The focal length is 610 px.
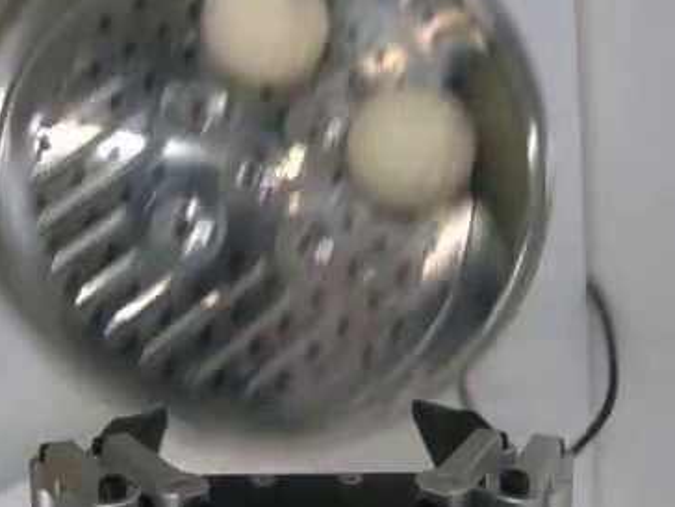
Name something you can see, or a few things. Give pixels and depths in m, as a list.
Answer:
- steamer (38, 296): 0.302 m

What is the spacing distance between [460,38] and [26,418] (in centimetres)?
39.0

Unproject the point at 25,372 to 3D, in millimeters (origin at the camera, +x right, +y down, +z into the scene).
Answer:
(-234, 88, 429)

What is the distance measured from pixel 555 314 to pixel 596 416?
0.307 feet

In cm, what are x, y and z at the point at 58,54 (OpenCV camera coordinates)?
(-16.0, -11.4, 33.7)

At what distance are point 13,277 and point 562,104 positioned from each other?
1.703 ft

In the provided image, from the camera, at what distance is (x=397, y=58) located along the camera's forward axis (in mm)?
397

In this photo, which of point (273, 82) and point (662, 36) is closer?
point (273, 82)

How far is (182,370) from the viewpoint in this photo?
0.325 m

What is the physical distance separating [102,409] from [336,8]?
12.87 inches

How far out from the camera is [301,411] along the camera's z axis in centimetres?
34.1

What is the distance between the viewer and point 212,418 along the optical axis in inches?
12.76

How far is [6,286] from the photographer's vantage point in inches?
9.95

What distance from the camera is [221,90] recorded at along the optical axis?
365 millimetres

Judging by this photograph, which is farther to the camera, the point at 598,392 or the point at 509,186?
the point at 598,392

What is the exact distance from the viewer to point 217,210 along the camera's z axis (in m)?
0.350

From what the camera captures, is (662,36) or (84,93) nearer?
(84,93)

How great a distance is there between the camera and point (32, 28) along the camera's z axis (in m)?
0.318
